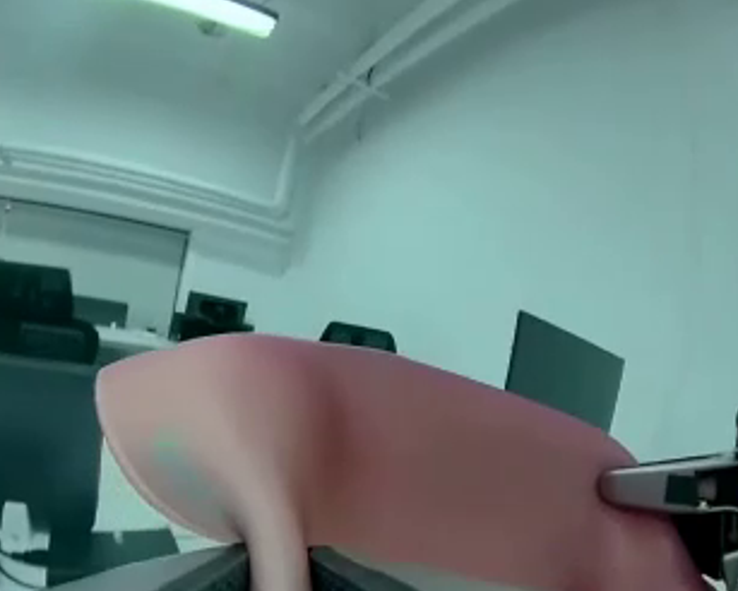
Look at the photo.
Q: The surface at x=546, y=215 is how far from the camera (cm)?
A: 157.2 cm
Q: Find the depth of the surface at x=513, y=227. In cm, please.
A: 169.9 cm
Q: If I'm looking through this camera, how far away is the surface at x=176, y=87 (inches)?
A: 115.2 in
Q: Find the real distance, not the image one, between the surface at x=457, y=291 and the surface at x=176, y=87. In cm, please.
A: 307.9 cm
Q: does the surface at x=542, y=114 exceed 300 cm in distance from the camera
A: no
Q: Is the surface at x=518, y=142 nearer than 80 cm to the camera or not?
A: no
